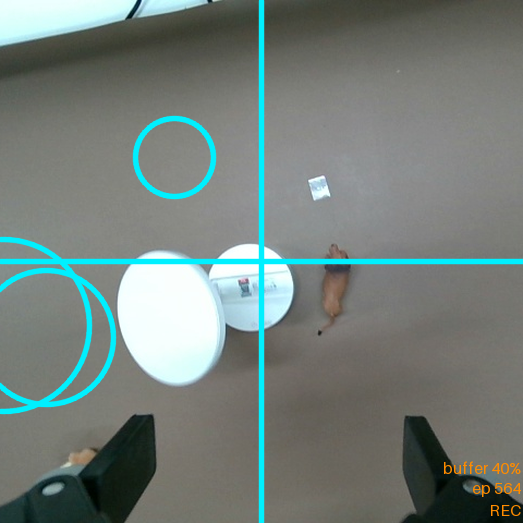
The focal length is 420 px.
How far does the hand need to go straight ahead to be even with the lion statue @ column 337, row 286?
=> approximately 38.4 cm
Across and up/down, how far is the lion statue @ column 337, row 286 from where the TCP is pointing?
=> 4.8 cm right and 0.3 cm up
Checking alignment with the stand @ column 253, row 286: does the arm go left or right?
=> left
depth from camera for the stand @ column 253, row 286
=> approximately 57.4 cm
